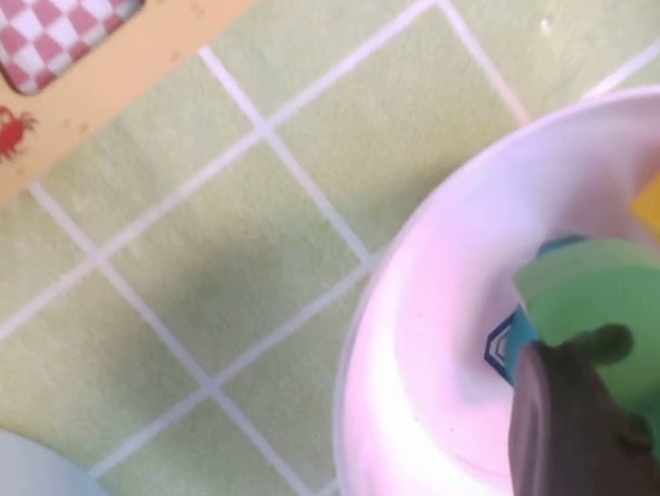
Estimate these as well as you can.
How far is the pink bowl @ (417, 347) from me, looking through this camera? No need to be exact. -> I'd say 18 cm.
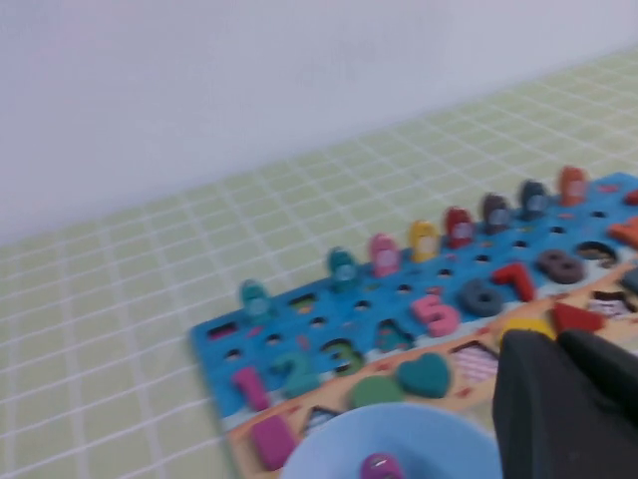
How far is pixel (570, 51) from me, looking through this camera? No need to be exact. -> I'd say 90 cm.
